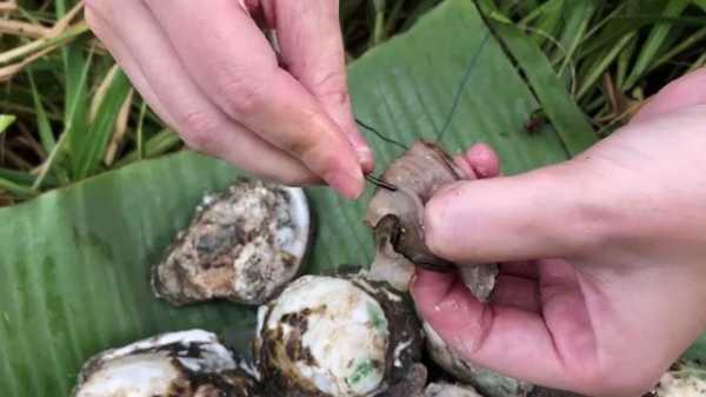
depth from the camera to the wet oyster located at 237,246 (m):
0.472
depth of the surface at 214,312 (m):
0.484
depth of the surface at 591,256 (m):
0.341
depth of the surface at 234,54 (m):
0.332
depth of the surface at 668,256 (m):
0.341
